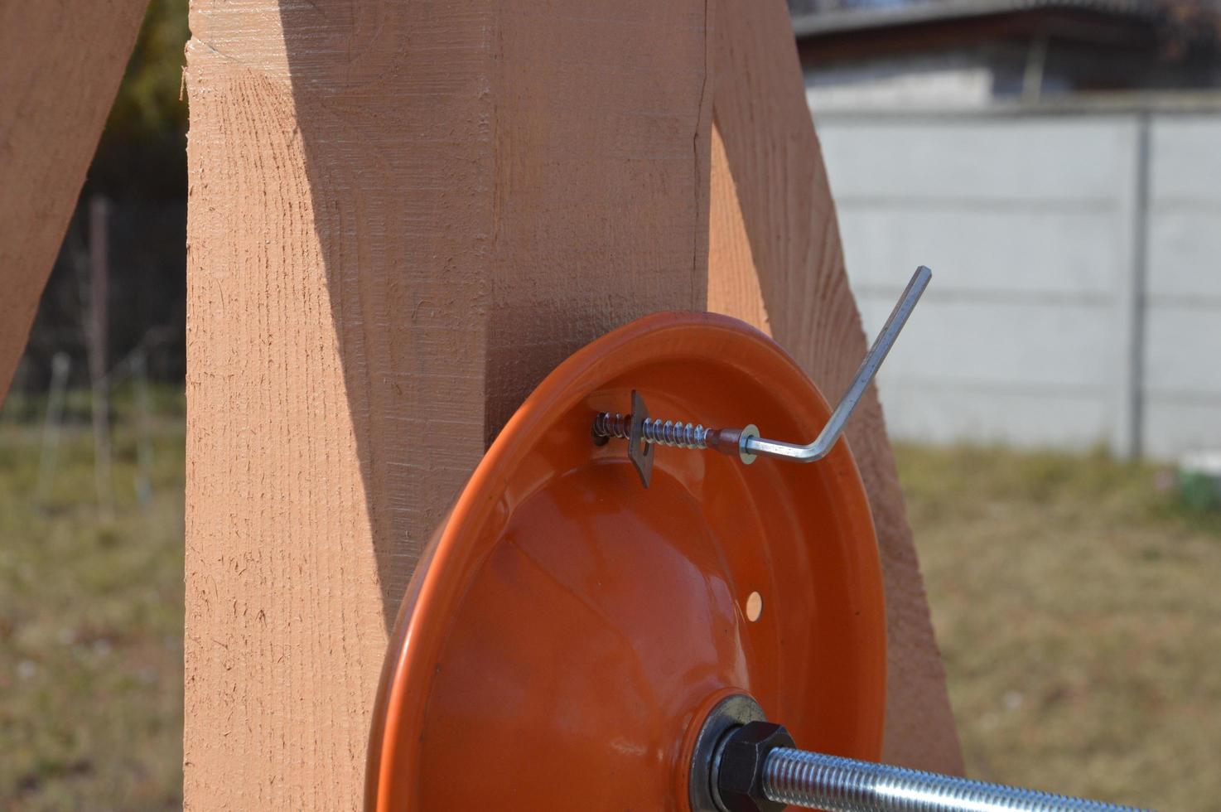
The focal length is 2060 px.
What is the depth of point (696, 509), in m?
0.610
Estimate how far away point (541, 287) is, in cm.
59.1
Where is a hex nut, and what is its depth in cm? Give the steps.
Location: (749, 766)
Edge pixels: (735, 811), (762, 722)
Size in pixels = sqrt((762 - 735)^2 + (811 - 722)^2) = 93 px
Actual size ≈ 2.6 cm
Distance = focal length * actual size / size in pixels = 2060 * 2.6 / 93 = 57.6 cm
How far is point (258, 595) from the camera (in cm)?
62.2
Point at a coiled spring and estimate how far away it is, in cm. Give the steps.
Location: (652, 430)
Edge pixels: (594, 422), (707, 437)
Size in pixels = sqrt((707 - 594)^2 + (437 - 422)^2) = 114 px
Actual size ≈ 3.2 cm
Distance = focal length * actual size / size in pixels = 2060 * 3.2 / 114 = 57.8 cm
